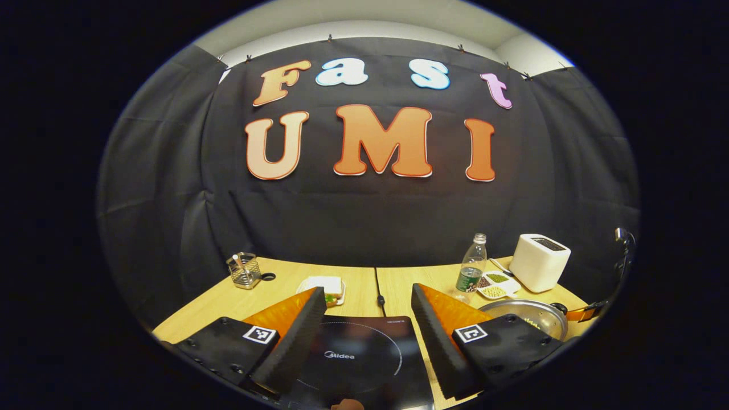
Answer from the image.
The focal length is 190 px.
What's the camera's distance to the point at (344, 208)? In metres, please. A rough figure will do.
0.65
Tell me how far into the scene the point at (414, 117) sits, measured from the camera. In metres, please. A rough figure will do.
0.56
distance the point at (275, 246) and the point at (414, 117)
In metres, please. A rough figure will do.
0.81
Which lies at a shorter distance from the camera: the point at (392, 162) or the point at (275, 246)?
point at (392, 162)
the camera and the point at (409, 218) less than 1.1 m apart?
Yes.
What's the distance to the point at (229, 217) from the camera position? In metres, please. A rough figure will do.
0.67
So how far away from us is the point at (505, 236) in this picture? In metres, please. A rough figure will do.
0.65
